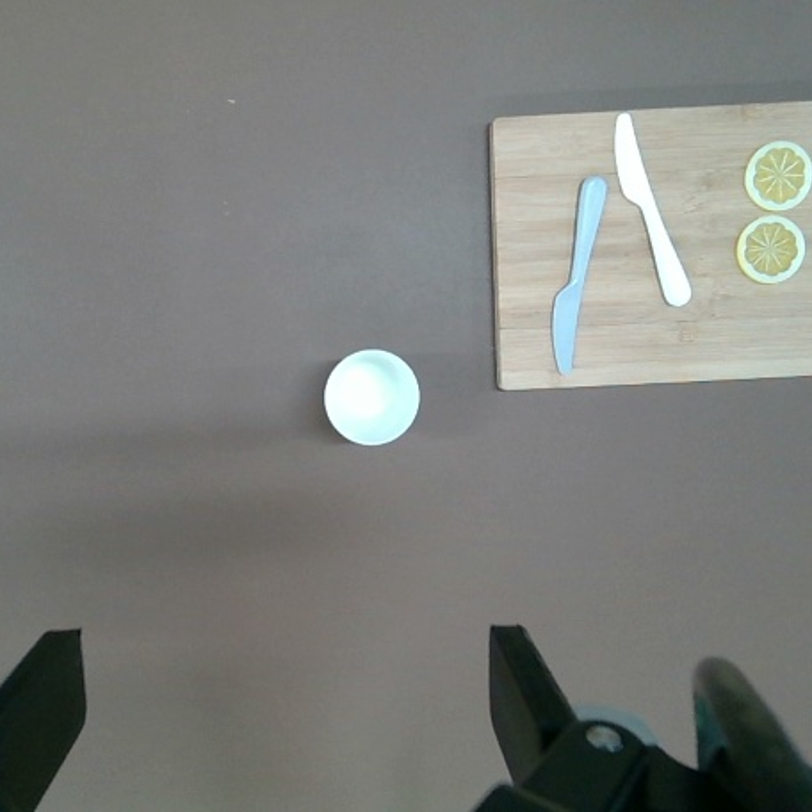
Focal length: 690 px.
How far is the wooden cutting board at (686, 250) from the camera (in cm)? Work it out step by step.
Actual size ≈ 23.9 cm
Edge pixels: (680, 109), (693, 379)
Size in pixels = √((693 - 680)² + (379 - 109)²) = 270 px
Distance from the camera = focal length × actual size / size in pixels = 690 × 23.9 / 270 = 61.1 cm
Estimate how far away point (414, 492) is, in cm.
64.4
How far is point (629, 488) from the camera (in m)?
0.640
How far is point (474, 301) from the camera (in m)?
0.628
